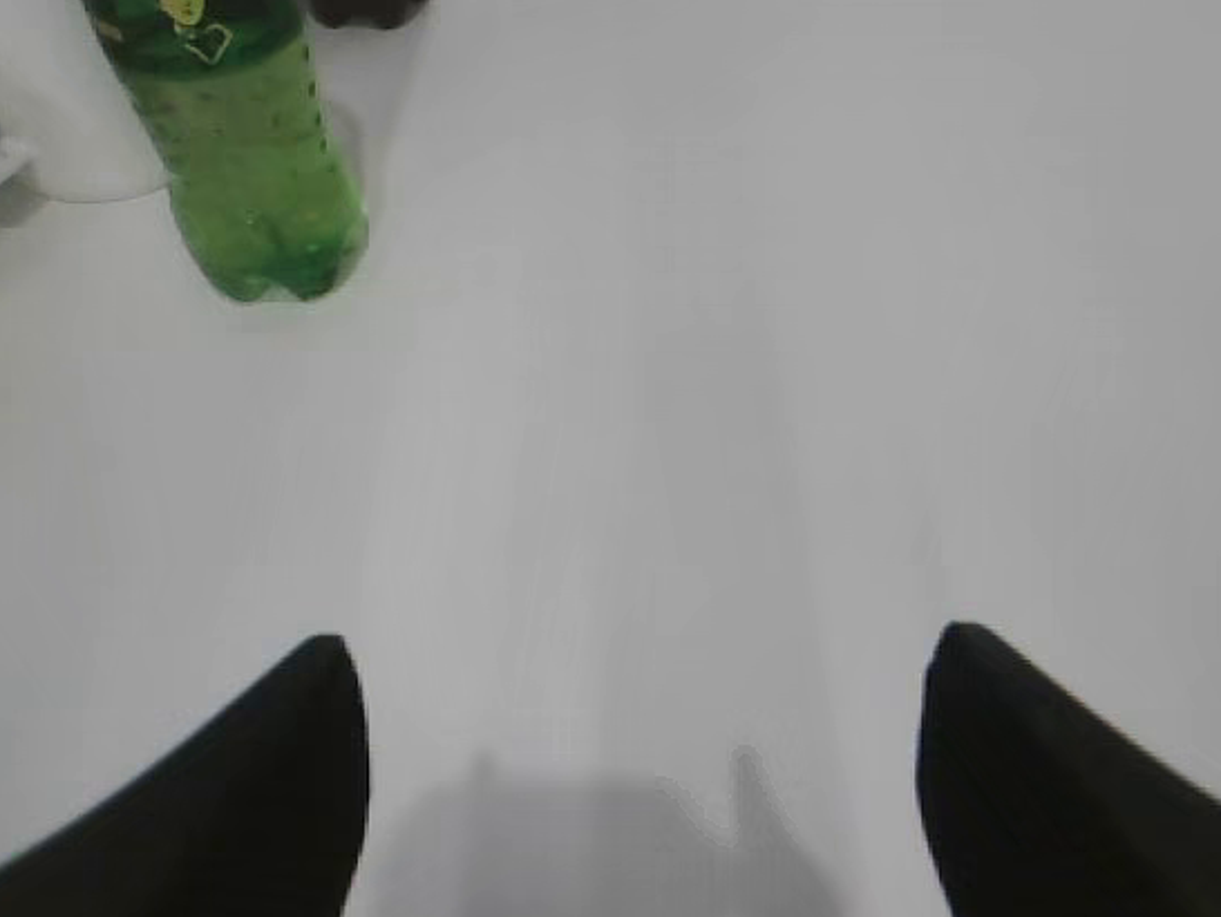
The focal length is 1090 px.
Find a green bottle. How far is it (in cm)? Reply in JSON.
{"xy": [260, 215], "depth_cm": 31.7}
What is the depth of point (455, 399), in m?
0.326
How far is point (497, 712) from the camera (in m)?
0.266
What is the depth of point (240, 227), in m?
0.318
